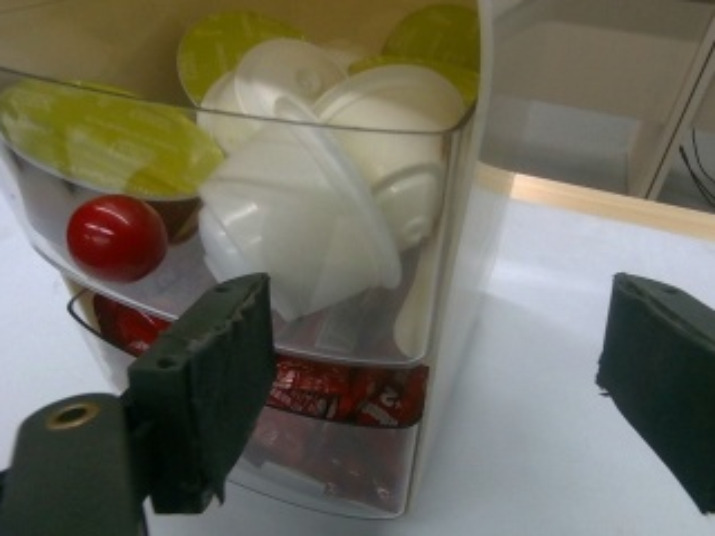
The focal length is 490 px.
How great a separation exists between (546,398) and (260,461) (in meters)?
0.139

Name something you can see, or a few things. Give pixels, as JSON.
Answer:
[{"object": "clear drawer box", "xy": [345, 329]}, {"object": "red knob", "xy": [117, 237]}]

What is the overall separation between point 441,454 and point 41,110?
185 millimetres

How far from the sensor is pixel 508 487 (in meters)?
0.197

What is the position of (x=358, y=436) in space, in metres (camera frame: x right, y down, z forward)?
(0.001, 0.049, 0.142)

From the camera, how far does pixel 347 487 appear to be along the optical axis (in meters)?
0.165

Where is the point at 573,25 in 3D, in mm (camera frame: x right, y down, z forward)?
(606, -682, 1313)

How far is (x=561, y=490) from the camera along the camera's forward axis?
0.642ft

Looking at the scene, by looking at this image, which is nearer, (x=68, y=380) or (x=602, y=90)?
(x=68, y=380)

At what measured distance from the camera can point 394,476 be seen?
15.1cm

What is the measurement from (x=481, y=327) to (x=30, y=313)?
246 mm

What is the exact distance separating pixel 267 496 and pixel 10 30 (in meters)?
0.173

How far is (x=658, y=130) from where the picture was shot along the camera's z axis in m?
1.495

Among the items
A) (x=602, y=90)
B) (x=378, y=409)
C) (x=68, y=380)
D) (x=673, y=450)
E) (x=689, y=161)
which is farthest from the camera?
(x=689, y=161)

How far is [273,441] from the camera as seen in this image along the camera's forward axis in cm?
15.9

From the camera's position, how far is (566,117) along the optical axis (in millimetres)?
2216

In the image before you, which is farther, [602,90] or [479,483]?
[602,90]

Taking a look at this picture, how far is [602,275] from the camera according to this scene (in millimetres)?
302
